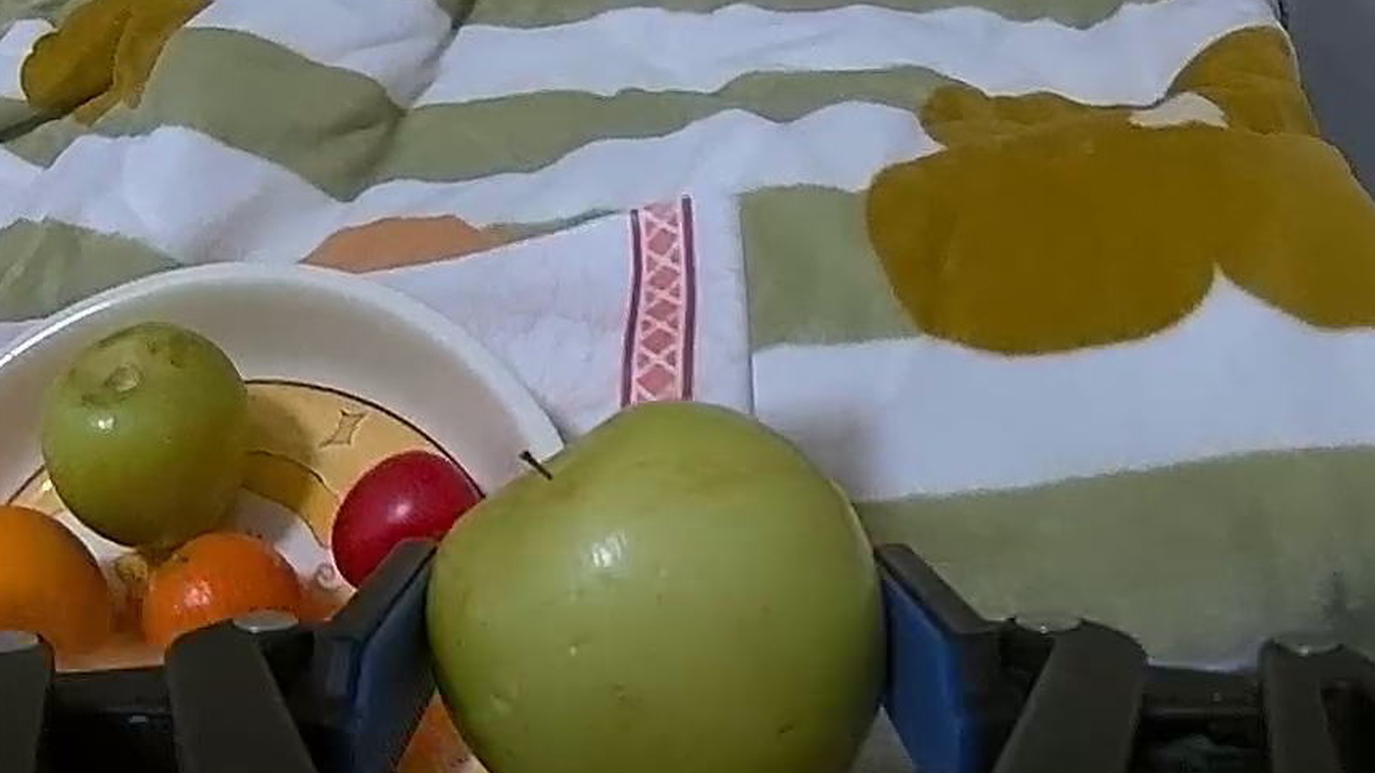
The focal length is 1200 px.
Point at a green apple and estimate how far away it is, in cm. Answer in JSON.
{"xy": [652, 625], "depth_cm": 10.9}
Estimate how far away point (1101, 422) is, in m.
0.39
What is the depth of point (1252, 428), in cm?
36.4
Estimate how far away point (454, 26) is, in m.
0.69
